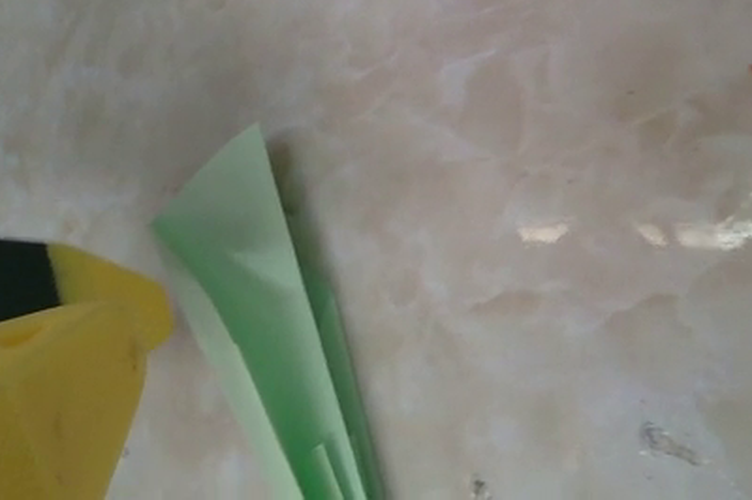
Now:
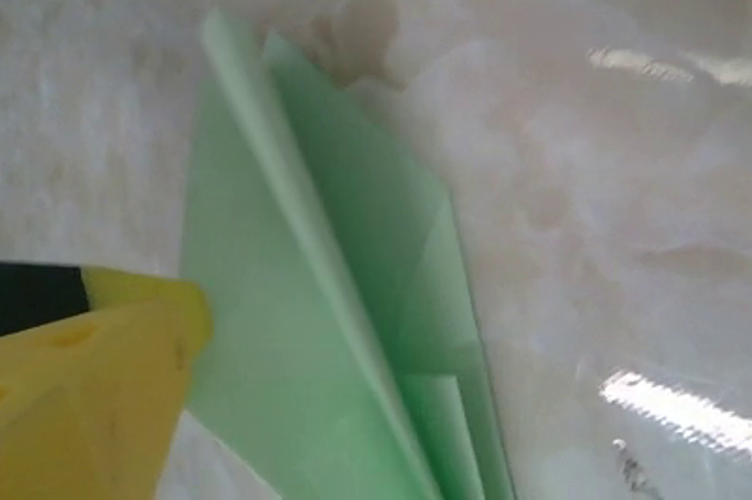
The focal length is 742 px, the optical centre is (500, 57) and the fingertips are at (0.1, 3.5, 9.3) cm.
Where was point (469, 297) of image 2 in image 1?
[351, 376]
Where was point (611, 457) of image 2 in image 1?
[465, 487]
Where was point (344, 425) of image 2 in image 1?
out of view
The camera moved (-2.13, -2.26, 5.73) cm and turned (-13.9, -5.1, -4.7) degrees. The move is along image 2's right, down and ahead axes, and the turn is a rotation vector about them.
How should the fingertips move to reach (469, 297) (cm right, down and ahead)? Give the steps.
In image 1: (351, 376)
Lens distortion: small
Without the rotation = (351, 376) rotated by (13.9, 5.1, 4.7) degrees = (410, 167)
Disparity in y = 167 − 297 = -130 px
Pixels from centre = 167 − 57 = 110 px
Depth = (focal length × move down − pixels from centre × move ahead) ÷ disparity = (742 × (-2.26) − 110 × 5.73) ÷ (-130) = (-1676.92 − 630.3) ÷ (-130) = -2307.22 ÷ (-130) = 17.7 cm
Right of the camera = (x − centre x) × depth ÷ focal length = (469 − 500) × 17.7 ÷ 742 = -0.7 cm
Down from the camera = (y − centre y) × depth ÷ focal length = (297 − 57) × 17.7 ÷ 742 = 5.7 cm
Offset = (right, down, depth) − fingertips = (-0.7, 5.7, 17.7) − (0.1, 3.5, 9.3) = (-0.8, 2.2, 8.4) cm
Is that point where the fingertips would close? no
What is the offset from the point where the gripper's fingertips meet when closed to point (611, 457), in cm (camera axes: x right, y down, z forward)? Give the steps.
In image 1: (465, 487)
Lens distortion: small
Without the rotation = (465, 487) rotated by (13.9, 5.1, 4.7) degrees = (507, 271)
Disparity in y = 271 − 457 = -186 px
Pixels from centre = 271 − 57 = 214 px
Depth = (focal length × move down − pixels from centre × move ahead) ÷ disparity = (742 × (-2.26) − 214 × 5.73) ÷ (-186) = (-1676.92 − 1226.22) ÷ (-186) = -2903.14 ÷ (-186) = 15.6 cm
Right of the camera = (x − centre x) × depth ÷ focal length = (611 − 500) × 15.6 ÷ 742 = 2.3 cm
Down from the camera = (y − centre y) × depth ÷ focal length = (457 − 57) × 15.6 ÷ 742 = 8.4 cm
Offset = (right, down, depth) − fingertips = (2.3, 8.4, 15.6) − (0.1, 3.5, 9.3) = (2.2, 4.9, 6.3) cm
Is that point where the fingertips would close? no
